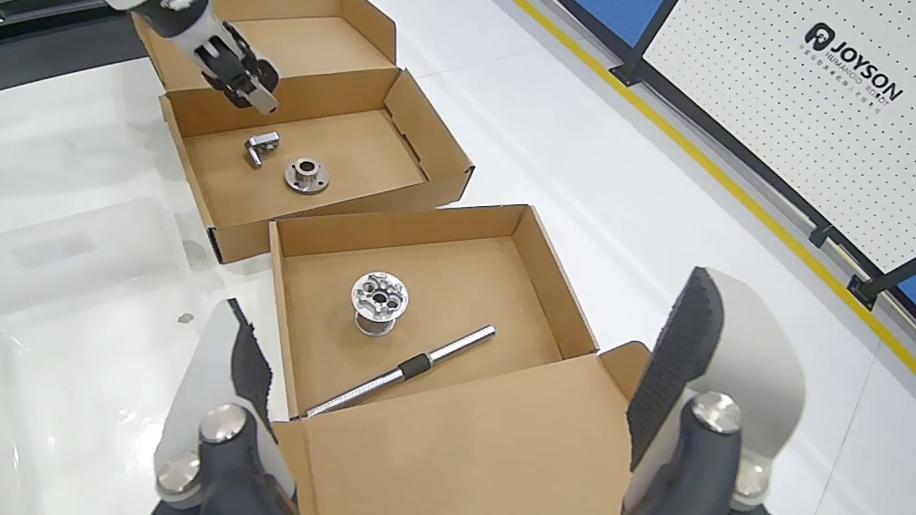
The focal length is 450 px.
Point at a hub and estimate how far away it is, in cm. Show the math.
Location: (375, 303)
Opposite edges: (379, 272), (379, 336)
Apparent size = 336 − 272 = 64 px
Actual size ≈ 6.8 cm
Depth = focal length × actual size ÷ apparent size = 450 × 6.8 ÷ 64 = 47.8 cm
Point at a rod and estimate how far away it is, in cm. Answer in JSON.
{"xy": [405, 366], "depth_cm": 45.3}
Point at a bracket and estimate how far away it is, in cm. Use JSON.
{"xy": [257, 147], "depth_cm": 54.8}
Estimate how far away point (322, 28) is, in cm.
69.6
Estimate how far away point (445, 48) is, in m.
1.474
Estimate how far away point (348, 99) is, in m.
0.639
